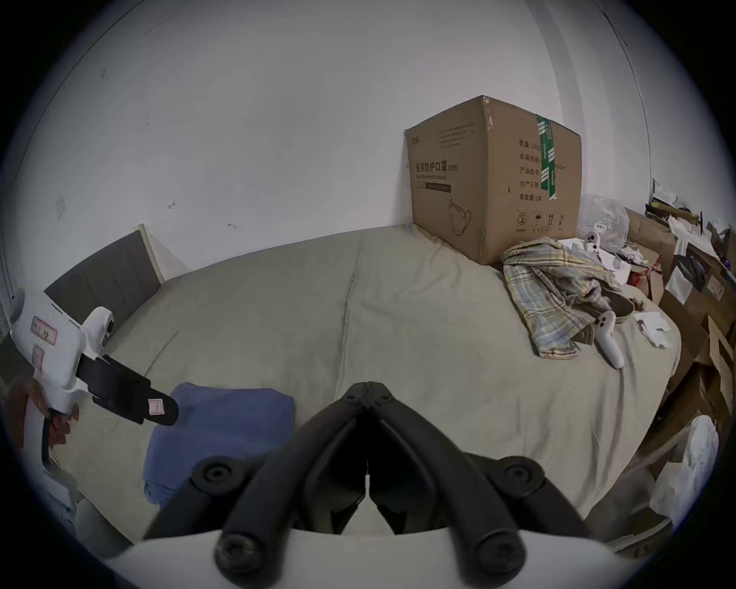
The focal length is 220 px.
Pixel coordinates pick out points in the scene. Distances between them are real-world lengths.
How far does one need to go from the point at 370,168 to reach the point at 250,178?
0.58 meters

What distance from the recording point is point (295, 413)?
26.0cm

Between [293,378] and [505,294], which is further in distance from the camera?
[505,294]

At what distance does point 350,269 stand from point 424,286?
0.23m

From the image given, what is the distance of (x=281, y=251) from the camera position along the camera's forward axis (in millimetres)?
915

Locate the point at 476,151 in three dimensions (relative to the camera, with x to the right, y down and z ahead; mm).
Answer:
(305, -401, 476)

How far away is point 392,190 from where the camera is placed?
39.75 inches

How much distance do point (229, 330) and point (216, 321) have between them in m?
0.08

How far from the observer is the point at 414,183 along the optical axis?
0.96 metres

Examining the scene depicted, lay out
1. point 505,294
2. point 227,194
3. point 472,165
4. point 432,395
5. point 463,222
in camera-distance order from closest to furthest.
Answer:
point 432,395
point 505,294
point 472,165
point 463,222
point 227,194

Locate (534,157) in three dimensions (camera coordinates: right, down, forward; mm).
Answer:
(506, -417, 444)

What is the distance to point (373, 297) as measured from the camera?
49.8 centimetres

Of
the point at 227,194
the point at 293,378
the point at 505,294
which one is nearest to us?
the point at 293,378

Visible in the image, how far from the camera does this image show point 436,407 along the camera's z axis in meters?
0.25

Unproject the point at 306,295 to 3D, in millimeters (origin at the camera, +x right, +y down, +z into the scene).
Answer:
(-156, 2, 541)

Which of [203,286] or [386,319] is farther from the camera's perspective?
[203,286]

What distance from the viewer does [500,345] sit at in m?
0.32

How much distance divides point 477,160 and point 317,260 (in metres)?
0.61

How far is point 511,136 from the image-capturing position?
16.15 inches

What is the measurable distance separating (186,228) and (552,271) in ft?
4.91

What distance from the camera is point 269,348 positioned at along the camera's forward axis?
1.244ft

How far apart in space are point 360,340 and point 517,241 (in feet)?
1.91

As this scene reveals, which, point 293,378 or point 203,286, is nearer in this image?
point 293,378
